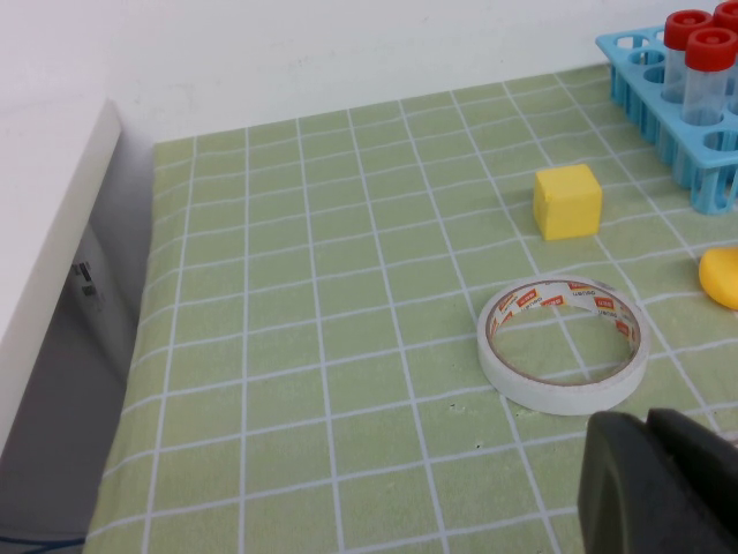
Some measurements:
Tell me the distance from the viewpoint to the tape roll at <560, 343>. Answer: 42.0 centimetres
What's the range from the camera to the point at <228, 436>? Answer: 40.1 centimetres
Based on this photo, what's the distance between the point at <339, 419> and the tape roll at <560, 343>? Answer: 13.9 centimetres
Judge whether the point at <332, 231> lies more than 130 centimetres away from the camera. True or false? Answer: false
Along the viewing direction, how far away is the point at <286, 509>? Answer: 36.0 centimetres
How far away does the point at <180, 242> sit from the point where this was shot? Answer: 55.7 centimetres
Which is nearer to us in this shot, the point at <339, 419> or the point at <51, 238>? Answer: the point at <339, 419>
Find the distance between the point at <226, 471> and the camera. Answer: 38.3 centimetres
